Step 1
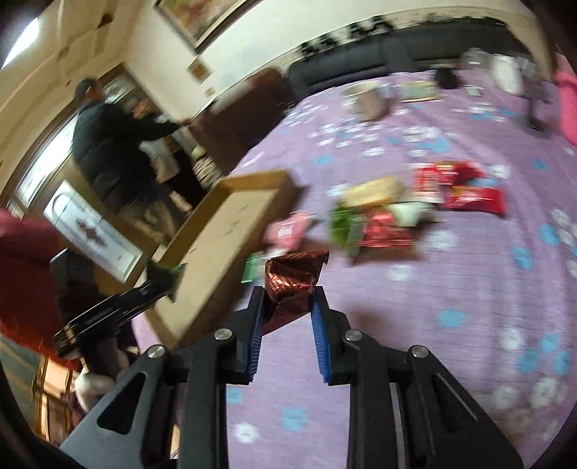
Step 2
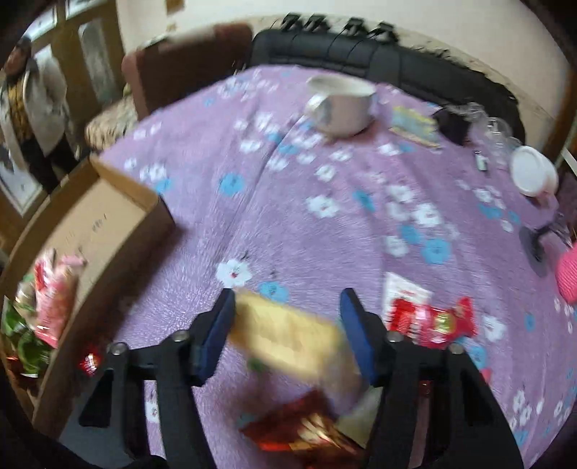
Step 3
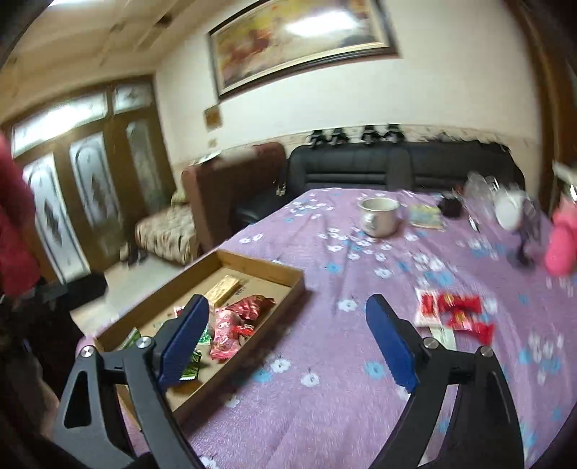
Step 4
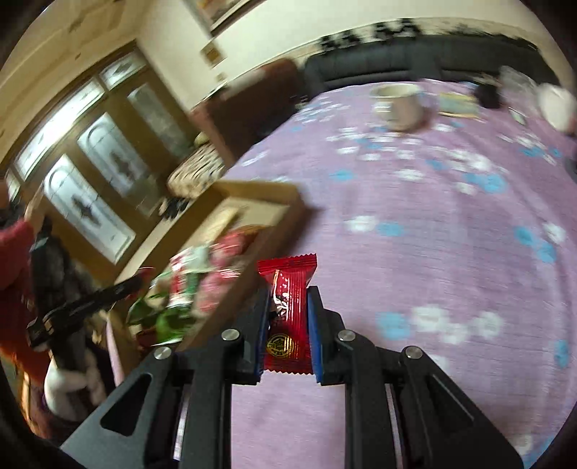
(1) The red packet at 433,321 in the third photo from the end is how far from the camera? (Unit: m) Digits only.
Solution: 0.111
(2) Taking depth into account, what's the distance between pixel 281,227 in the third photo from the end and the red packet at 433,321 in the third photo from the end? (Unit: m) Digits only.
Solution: 0.132
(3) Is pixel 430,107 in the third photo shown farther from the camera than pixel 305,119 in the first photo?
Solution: Yes
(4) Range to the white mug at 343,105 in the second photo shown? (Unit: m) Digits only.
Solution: 0.209
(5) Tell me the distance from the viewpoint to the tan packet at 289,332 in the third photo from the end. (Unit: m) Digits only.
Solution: 0.111
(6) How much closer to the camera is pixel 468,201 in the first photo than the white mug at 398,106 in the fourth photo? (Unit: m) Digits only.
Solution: 0.091
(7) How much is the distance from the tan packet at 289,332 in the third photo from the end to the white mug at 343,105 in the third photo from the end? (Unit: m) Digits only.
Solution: 0.229
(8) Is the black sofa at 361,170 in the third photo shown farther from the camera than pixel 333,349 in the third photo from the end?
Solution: Yes
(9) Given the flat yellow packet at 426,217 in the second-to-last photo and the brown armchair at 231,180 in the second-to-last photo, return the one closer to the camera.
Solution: flat yellow packet
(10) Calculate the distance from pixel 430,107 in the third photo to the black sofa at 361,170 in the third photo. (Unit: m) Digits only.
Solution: 0.743
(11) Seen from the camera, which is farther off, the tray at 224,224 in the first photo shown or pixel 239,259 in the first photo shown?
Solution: tray at 224,224 in the first photo shown
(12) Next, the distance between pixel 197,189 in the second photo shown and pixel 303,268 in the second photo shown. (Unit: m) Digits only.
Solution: 0.130
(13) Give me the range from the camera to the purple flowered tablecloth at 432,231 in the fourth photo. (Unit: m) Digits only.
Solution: 0.168
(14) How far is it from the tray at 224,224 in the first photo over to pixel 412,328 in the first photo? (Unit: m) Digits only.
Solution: 0.334
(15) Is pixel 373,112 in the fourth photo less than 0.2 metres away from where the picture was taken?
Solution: No
